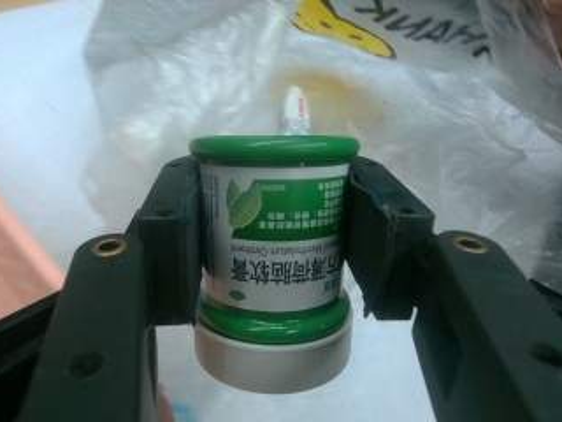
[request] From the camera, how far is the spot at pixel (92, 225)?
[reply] 222 mm
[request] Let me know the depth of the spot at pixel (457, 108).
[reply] 406 mm
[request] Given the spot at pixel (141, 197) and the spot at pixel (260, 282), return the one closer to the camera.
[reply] the spot at pixel (260, 282)
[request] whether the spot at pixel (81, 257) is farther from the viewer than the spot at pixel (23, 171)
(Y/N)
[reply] N
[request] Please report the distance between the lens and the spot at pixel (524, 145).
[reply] 338 mm
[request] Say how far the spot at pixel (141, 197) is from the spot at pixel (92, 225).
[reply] 36 mm
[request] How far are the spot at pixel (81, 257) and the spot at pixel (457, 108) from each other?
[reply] 417 mm
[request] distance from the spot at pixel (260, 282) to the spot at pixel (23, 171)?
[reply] 221 mm
